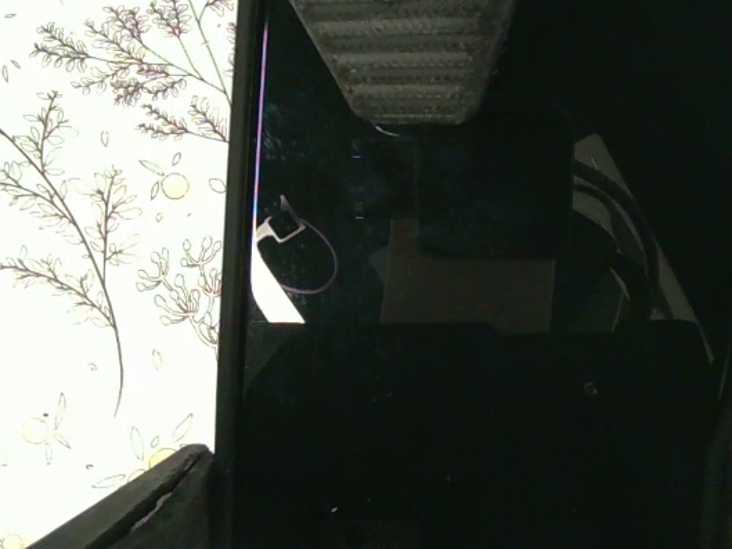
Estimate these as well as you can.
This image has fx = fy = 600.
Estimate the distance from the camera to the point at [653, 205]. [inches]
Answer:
Approx. 3.1 inches.
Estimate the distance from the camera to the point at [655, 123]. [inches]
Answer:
Approx. 3.0 inches.
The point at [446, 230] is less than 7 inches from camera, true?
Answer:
Yep.
